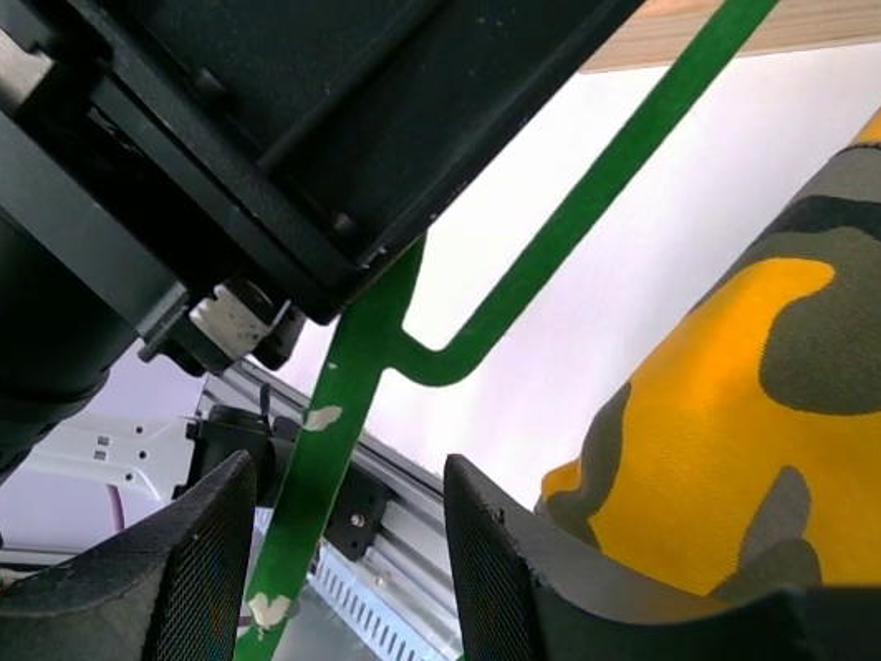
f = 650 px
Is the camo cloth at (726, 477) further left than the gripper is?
nope

